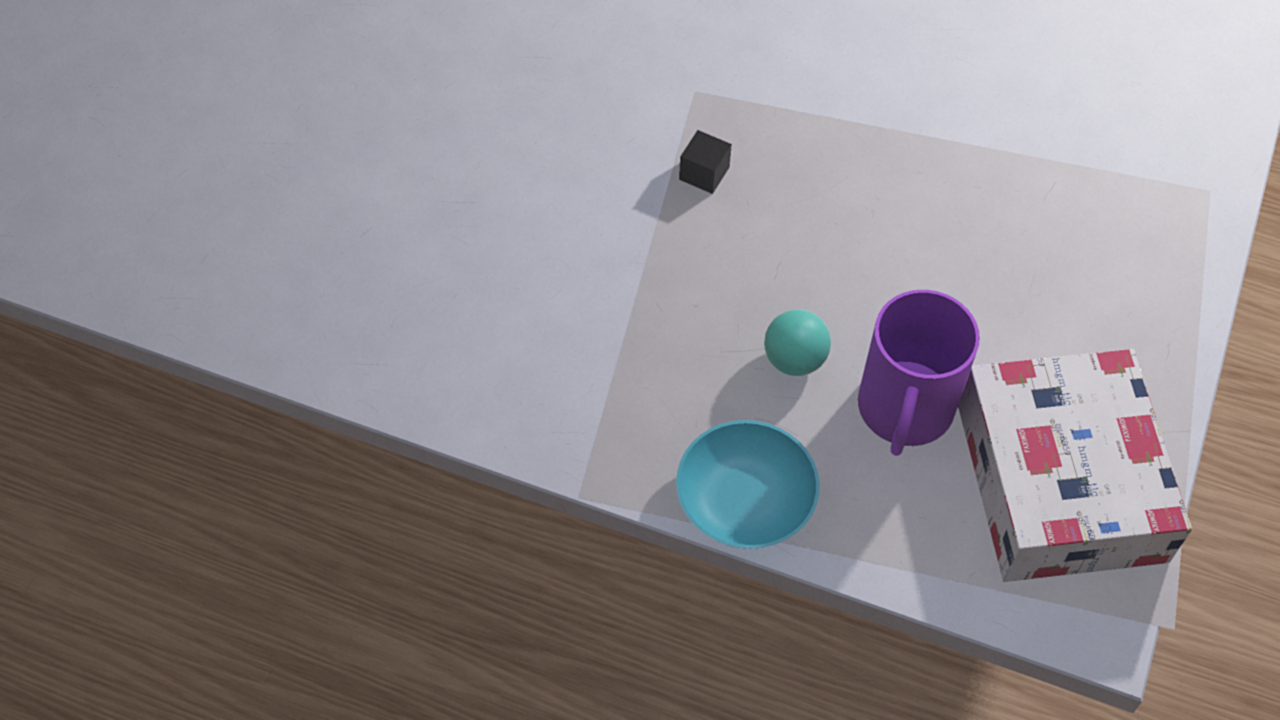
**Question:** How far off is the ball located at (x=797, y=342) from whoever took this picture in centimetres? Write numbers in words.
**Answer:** One hundred forty-three centimetres

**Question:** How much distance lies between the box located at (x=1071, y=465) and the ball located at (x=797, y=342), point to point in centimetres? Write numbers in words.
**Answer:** Twenty-four centimetres

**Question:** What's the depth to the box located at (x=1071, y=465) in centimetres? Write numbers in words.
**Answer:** One hundred thirty-six centimetres

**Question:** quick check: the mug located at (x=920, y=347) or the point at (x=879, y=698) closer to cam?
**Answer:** The mug located at (x=920, y=347)

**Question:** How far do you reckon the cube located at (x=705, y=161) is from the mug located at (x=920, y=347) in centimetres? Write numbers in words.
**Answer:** Twenty-six centimetres

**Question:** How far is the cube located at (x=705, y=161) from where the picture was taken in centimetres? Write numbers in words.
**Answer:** One hundred fifty-five centimetres

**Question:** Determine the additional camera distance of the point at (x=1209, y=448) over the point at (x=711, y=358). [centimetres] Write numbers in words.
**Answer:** Eighty-one centimetres

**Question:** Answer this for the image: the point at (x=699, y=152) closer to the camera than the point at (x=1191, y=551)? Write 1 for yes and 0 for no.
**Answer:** 1

